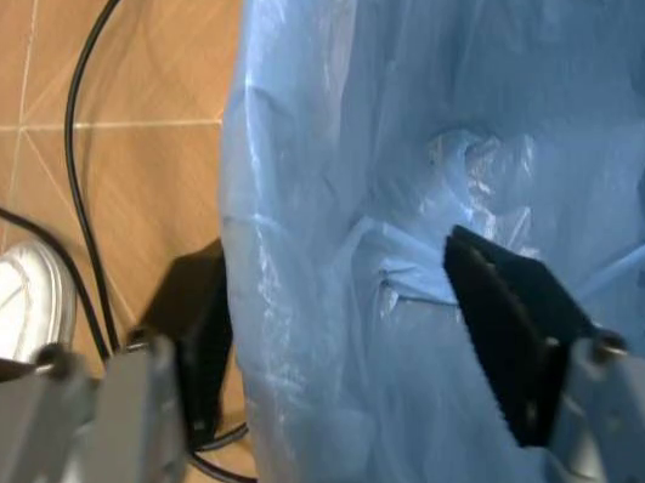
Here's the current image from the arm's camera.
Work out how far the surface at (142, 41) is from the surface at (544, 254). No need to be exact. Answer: Around 36 cm.
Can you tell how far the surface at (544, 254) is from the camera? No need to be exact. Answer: Around 25 cm.
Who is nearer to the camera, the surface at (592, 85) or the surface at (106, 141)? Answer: The surface at (592, 85).
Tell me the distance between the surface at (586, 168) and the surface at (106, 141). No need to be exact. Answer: Around 38 cm.
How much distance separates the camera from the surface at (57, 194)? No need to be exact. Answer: Around 35 cm.
